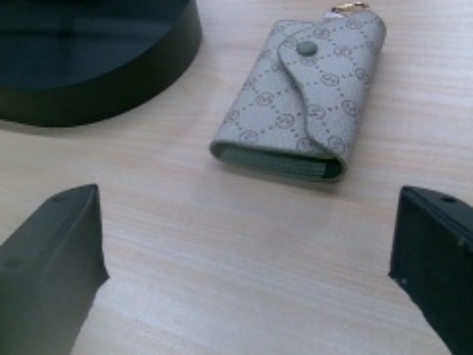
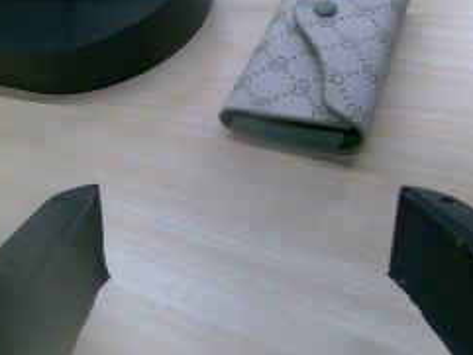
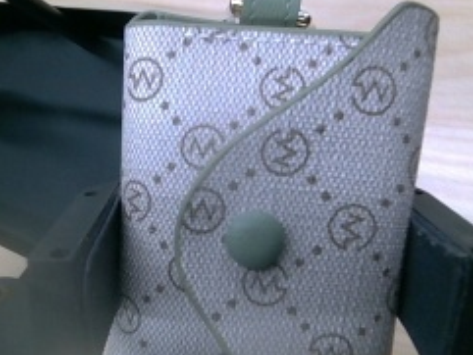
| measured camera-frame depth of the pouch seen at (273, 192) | 67mm |
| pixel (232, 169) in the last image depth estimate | 66mm |
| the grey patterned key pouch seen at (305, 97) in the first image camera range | 197mm |
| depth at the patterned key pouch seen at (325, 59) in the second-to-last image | 183mm |
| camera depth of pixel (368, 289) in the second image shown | 152mm |
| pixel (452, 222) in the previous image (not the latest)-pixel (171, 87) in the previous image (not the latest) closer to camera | pixel (452, 222) in the previous image (not the latest) |
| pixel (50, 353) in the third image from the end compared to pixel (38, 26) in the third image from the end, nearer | pixel (50, 353) in the third image from the end |
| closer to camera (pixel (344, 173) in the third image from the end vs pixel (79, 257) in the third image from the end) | pixel (79, 257) in the third image from the end |
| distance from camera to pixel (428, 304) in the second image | 90mm |
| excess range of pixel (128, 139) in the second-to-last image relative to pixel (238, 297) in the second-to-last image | 55mm |
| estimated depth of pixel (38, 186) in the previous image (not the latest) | 201mm |
